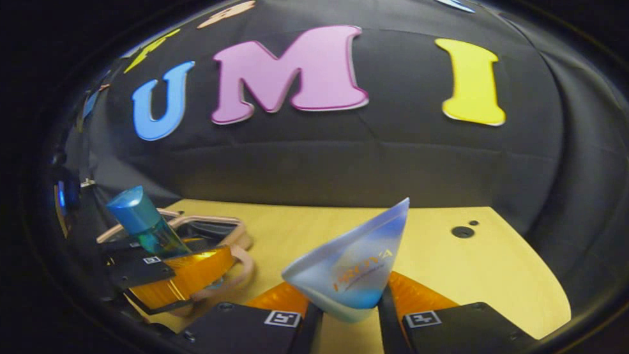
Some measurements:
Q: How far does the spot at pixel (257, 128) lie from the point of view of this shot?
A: 440 mm
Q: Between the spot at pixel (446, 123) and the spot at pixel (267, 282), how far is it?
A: 489 mm
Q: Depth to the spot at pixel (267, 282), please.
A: 254 mm
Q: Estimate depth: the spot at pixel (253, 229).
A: 432 mm
